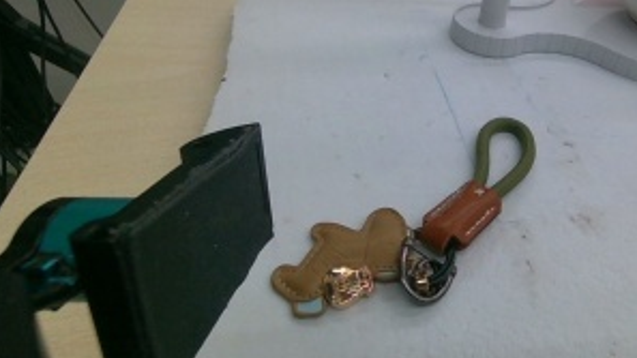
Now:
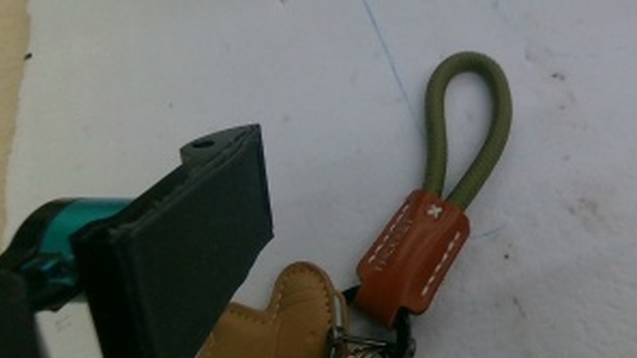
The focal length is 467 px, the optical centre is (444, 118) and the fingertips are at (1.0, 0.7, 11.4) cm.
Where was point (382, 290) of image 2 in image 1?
[441, 226]
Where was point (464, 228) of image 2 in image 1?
[498, 206]
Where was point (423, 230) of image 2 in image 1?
[470, 200]
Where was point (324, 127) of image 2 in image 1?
[407, 146]
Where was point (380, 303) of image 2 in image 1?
[438, 235]
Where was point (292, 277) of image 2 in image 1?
[379, 215]
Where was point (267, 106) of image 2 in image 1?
[370, 129]
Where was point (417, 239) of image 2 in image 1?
[466, 204]
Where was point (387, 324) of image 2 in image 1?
[440, 251]
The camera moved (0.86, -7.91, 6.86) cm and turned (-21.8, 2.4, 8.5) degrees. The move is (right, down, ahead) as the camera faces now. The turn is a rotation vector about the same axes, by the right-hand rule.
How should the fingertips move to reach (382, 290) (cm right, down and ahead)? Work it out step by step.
In image 1: (441, 226)
Lens distortion: small
With the camera's turn undone = (441, 226) rotated by (21.8, -2.4, -8.5) degrees = (424, 47)
Parallax in y = 47 − 290 = -243 px
Pixels from centre = 47 − 118 = -71 px
Depth = (focal length × move down − pixels from centre × move ahead) ÷ parallax = (467 × (-7.91) − (-71) × 6.86) ÷ (-243) = (-3693.97 − (-487.06)) ÷ (-243) = -3206.91 ÷ (-243) = 13.2 cm
Right of the camera = (x − centre x) × depth ÷ focal length = (382 − 444) × 13.2 ÷ 467 = -1.8 cm
Down from the camera = (y − centre y) × depth ÷ focal length = (290 − 118) × 13.2 ÷ 467 = 4.9 cm
Offset = (right, down, depth) − fingertips = (-1.8, 4.9, 13.2) − (1.0, 0.7, 11.4) = (-2.8, 4.2, 1.8) cm
Between the fingers? no
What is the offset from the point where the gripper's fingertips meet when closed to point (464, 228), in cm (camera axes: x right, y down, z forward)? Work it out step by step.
In image 1: (498, 206)
Lens distortion: small
With the camera's turn undone = (498, 206) rotated by (21.8, -2.4, -8.5) degrees = (477, 19)
Parallax in y = 19 − 228 = -209 px
Pixels from centre = 19 − 118 = -99 px
Depth = (focal length × move down − pixels from centre × move ahead) ÷ parallax = (467 × (-7.91) − (-99) × 6.86) ÷ (-209) = (-3693.97 − (-679.14)) ÷ (-209) = -3014.83 ÷ (-209) = 14.4 cm
Right of the camera = (x − centre x) × depth ÷ focal length = (464 − 444) × 14.4 ÷ 467 = 0.6 cm
Down from the camera = (y − centre y) × depth ÷ focal length = (228 − 118) × 14.4 ÷ 467 = 3.4 cm
Offset = (right, down, depth) − fingertips = (0.6, 3.4, 14.4) − (1.0, 0.7, 11.4) = (-0.4, 2.7, 3.0) cm
Between the fingers? no
